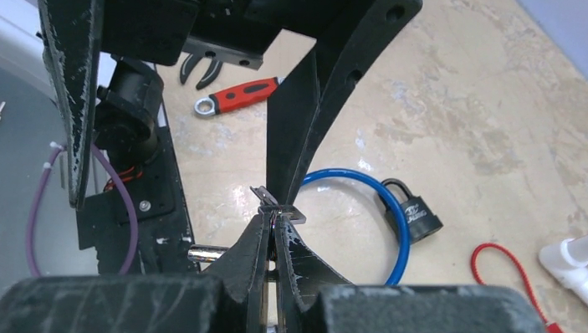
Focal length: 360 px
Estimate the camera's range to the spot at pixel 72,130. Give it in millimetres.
Approximately 129 millimetres.
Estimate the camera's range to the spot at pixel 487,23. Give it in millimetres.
Approximately 689 millimetres.
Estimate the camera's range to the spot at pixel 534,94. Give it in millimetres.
Approximately 617 millimetres.
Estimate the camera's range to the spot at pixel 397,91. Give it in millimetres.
Approximately 586 millimetres.
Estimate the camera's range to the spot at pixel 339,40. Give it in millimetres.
Approximately 154 millimetres.
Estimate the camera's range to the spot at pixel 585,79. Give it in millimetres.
Approximately 647 millimetres.
